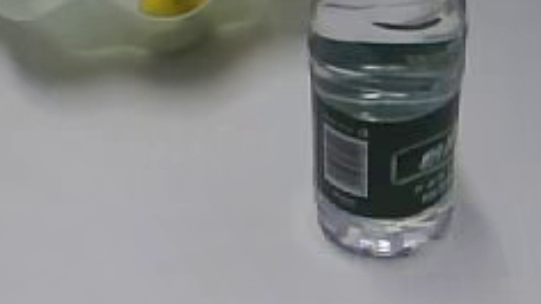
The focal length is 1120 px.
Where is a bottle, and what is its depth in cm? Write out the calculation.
Pixel: (389, 17)
Edge pixels: (309, 37), (464, 37)
Apparent size = 464 − 309 = 155 px
Physical size ≈ 5.5 cm
Distance = focal length × physical size / apparent size = 1120 × 5.5 / 155 = 39.7 cm
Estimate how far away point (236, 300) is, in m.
0.45
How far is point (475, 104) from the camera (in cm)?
52.7
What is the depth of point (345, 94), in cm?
40.6
